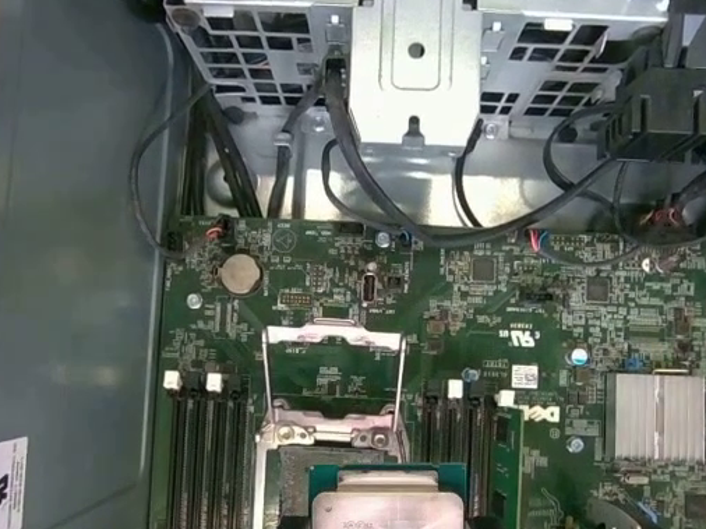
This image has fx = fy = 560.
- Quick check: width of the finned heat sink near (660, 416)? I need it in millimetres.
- 47 millimetres
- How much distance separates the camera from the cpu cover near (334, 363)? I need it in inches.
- 11.0 inches
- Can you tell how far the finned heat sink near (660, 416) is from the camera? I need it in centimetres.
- 26.5 centimetres
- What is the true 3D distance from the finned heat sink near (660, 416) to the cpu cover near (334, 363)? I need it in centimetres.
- 16.0 centimetres
